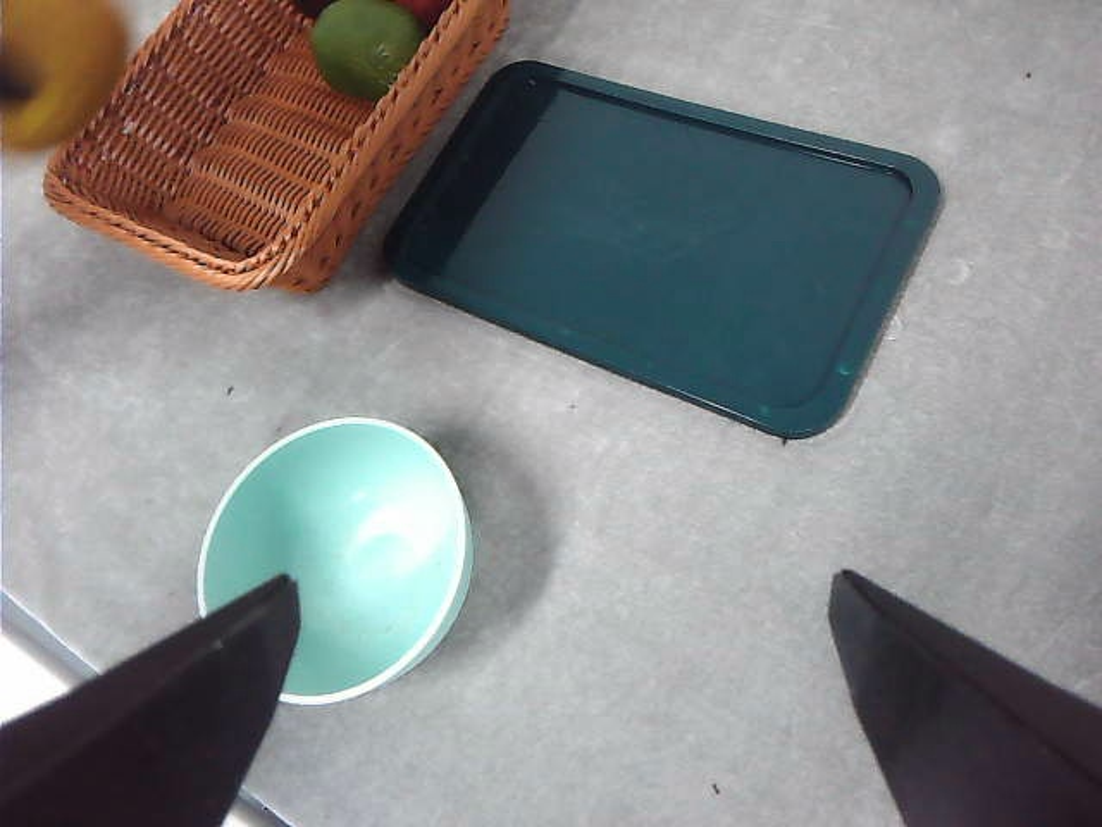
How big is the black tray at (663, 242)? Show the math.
True size ≈ 27.3 cm
Edges: (447, 140), (891, 315)
Size in pixels = √((891 − 447)² + (315 − 140)²) = 477 px
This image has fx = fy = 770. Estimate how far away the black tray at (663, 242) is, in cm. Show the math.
Distance from the camera = focal length × true size / size in pixels = 770 × 27.3 / 477 = 44.1 cm
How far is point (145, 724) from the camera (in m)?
0.085
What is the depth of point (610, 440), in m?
0.378
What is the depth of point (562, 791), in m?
0.323
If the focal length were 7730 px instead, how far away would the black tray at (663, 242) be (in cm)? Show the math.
Distance from the camera = focal length × true size / size in pixels = 7730 × 27.3 / 477 = 442.4 cm
